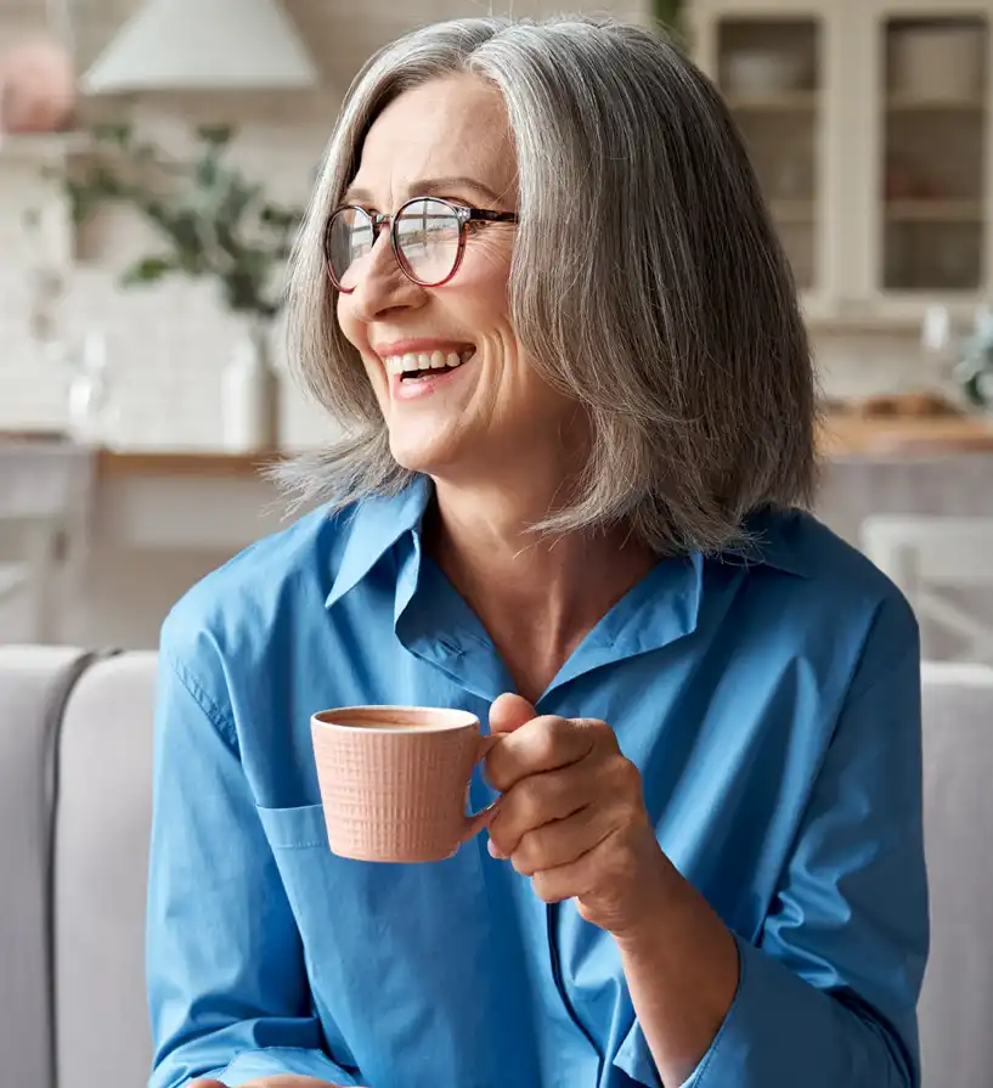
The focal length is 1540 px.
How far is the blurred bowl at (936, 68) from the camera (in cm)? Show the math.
Edge pixels: (887, 63), (984, 63)
Actual size ≈ 34.8 cm
Size in pixels = 984 − 887 = 97 px
Depth = focal length × actual size ÷ size in pixels = 1540 × 34.8 ÷ 97 = 552.5 cm
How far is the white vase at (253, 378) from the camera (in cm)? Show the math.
Edge pixels: (249, 319), (249, 454)
Actual size ≈ 29.6 cm
Size in pixels = 454 − 319 = 135 px
Depth = focal length × actual size ÷ size in pixels = 1540 × 29.6 ÷ 135 = 337.7 cm
